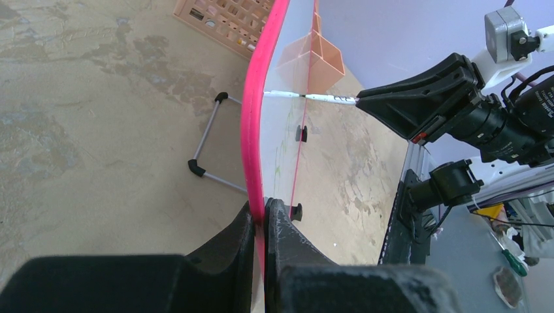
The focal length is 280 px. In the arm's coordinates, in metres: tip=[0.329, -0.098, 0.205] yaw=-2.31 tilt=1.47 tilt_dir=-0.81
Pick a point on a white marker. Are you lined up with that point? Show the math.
White marker: pixel (349, 101)
Spot straight below the gripper: (160, 277)
Offset right in the picture ≈ 0.150 m
Offset up in the picture ≈ 0.210 m
Picture right, in the arm's axes = (cos(yaw), sin(yaw)) = (cos(-2.31), sin(-2.31)) = (-0.674, -0.739)
Picture up, in the arm's axes = (-sin(yaw), cos(yaw)) = (0.739, -0.674)
Move = offset right × picture right + offset up × picture up = 0.150 × (-0.674, -0.739) + 0.210 × (0.739, -0.674) = (0.054, -0.252) m
Goal = tip + move = (0.329, -0.098) + (0.054, -0.252) = (0.383, -0.350) m
Distance to move = √(0.054² + (-0.252)²) = 0.258 m
Lined up (within 0.02 m)? 0.258 ≥ 0.02, so no
